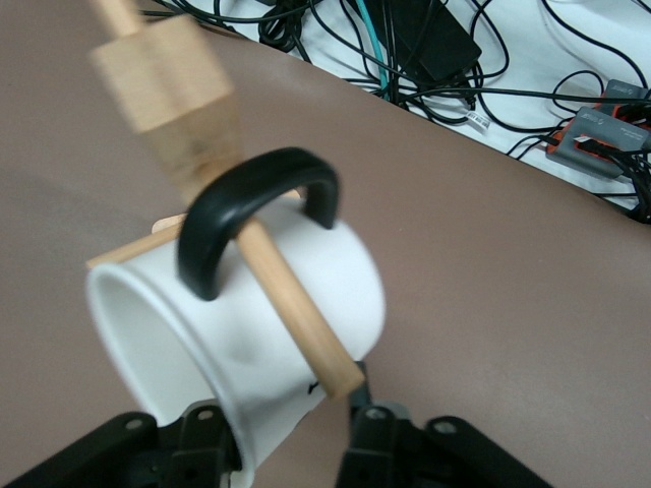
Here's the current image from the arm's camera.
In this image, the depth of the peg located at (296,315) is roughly 110 millimeters.
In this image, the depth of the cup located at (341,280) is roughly 145 millimeters.
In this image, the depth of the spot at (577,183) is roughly 512 millimeters.
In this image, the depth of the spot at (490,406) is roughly 431 millimeters.
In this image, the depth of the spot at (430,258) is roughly 456 millimeters.
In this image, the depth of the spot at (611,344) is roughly 466 millimeters.
